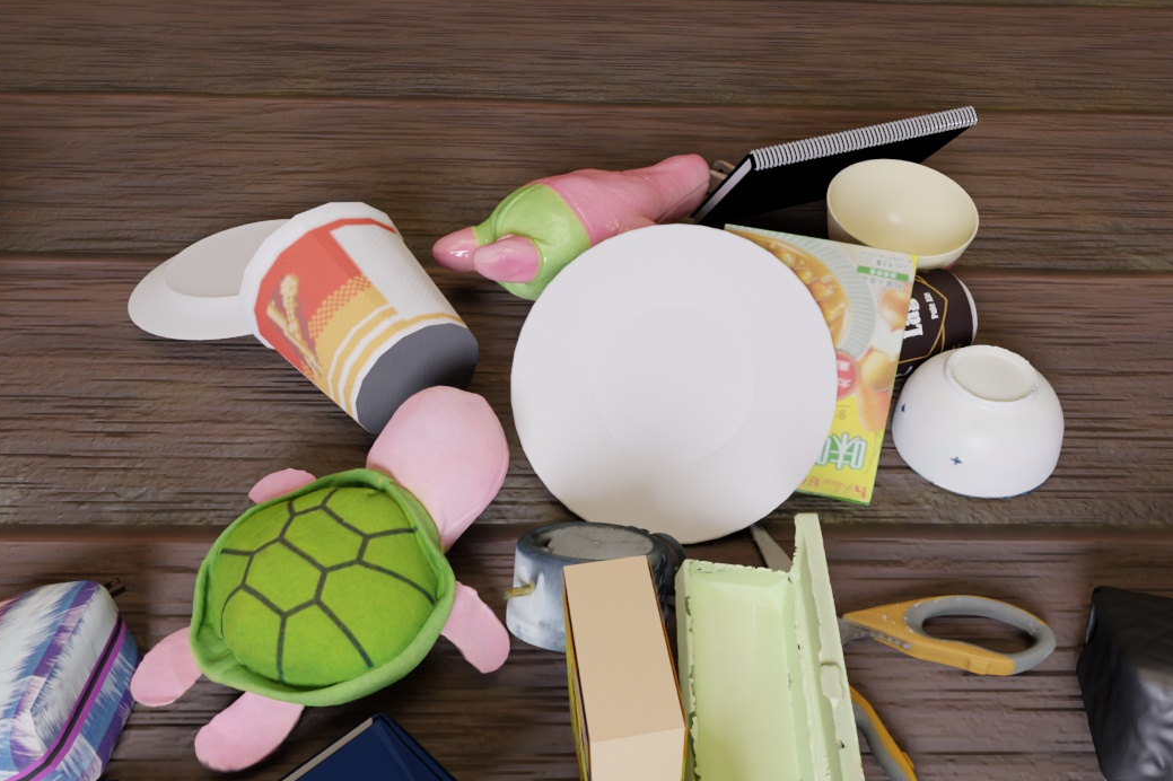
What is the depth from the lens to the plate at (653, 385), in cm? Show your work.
Opposite edges: (509, 385), (838, 385)
True size across the view ≈ 21.1 cm
Apparent size = 838 - 509 = 329 px
Focal length ≈ 1040 px
Depth = focal length · true size / apparent size = 1040 · 21.1 / 329 = 66.7 cm
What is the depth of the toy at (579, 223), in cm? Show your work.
Opposite edges: (474, 272), (695, 155)
True size across the view ≈ 19.7 cm
Apparent size = √((695 - 474)² + (272 - 155)²) = 250 px
Depth = focal length · true size / apparent size = 1040 · 19.7 / 250 = 82.0 cm
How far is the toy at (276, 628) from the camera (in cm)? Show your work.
Opposite edges: (484, 400), (203, 764)
True size across the view ≈ 25.3 cm
Apparent size = √((484 - 203)² + (764 - 400)²) = 460 px
Depth = focal length · true size / apparent size = 1040 · 25.3 / 460 = 57.2 cm
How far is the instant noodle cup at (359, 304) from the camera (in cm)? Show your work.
Opposite edges: (286, 221), (410, 396)
True size across the view ≈ 14.6 cm
Apparent size = √((410 - 286)² + (396 - 221)²) = 214 px
Depth = focal length · true size / apparent size = 1040 · 14.6 / 214 = 71.0 cm
